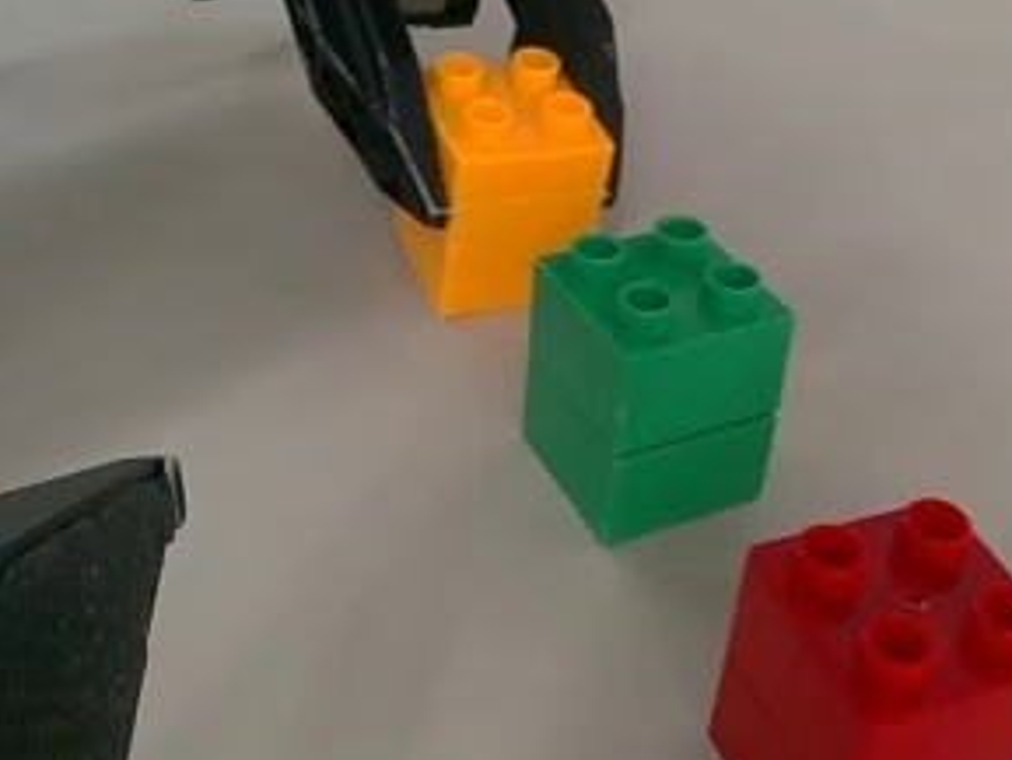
[request] Give me the range from the camera to the green cube at pixel (663, 337). (Unit: inches) Round it. Format: JSON
[reply] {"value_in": 8}
[request] Tell me if the green cube at pixel (663, 337) would slide into a 0.74 inches opening without touching the sides. Format: JSON
[reply] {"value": false}
